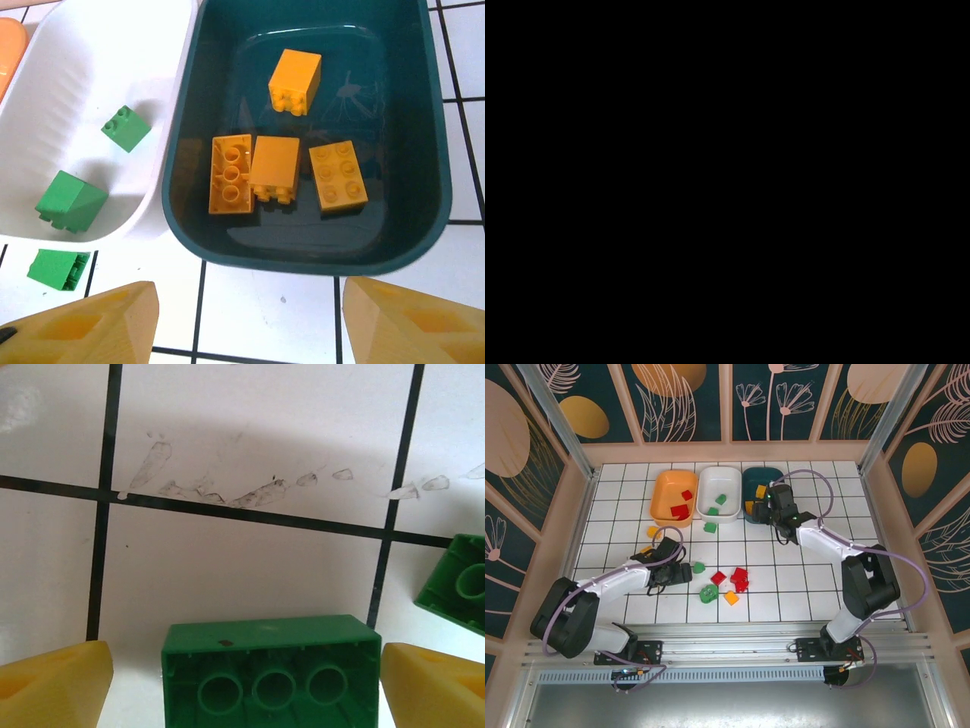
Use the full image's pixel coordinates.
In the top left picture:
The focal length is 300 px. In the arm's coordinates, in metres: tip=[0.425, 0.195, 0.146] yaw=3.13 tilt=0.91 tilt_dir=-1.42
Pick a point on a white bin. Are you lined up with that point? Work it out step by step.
White bin: pixel (98, 46)
Where the gripper would land if lowered straight down: (287, 309)
Gap right in the picture ≈ -0.181 m
Gap up in the picture ≈ 0.267 m
Picture right, in the arm's axes = (cos(yaw), sin(yaw)) = (cos(3.13), sin(3.13)) = (-1.000, 0.012)
Picture up, in the arm's axes = (-sin(yaw), cos(yaw)) = (-0.012, -1.000)
Move = gap right × picture right + gap up × picture up = -0.181 × (-1.000, 0.012) + 0.267 × (-0.012, -1.000) = (0.178, -0.269) m
Goal = tip + move = (0.425, 0.195) + (0.178, -0.269) = (0.603, -0.074) m
Distance to move = √(0.178² + (-0.269)²) = 0.323 m
Lined up (within 0.02 m)? 0.323 ≥ 0.02, so no
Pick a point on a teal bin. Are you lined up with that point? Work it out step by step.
Teal bin: pixel (432, 114)
Where the gripper would land if lowered straight down: (287, 309)
Gap right in the picture ≈ 0.098 m
Gap up in the picture ≈ 0.100 m
Picture right, in the arm's axes = (cos(yaw), sin(yaw)) = (cos(3.13), sin(3.13)) = (-1.000, 0.012)
Picture up, in the arm's axes = (-sin(yaw), cos(yaw)) = (-0.012, -1.000)
Move = gap right × picture right + gap up × picture up = 0.098 × (-1.000, 0.012) + 0.100 × (-0.012, -1.000) = (-0.099, -0.099) m
Goal = tip + move = (0.425, 0.195) + (-0.099, -0.099) = (0.326, 0.096) m
Distance to move = √((-0.099)² + (-0.099)²) = 0.140 m
Lined up (within 0.02 m)? 0.140 ≥ 0.02, so no
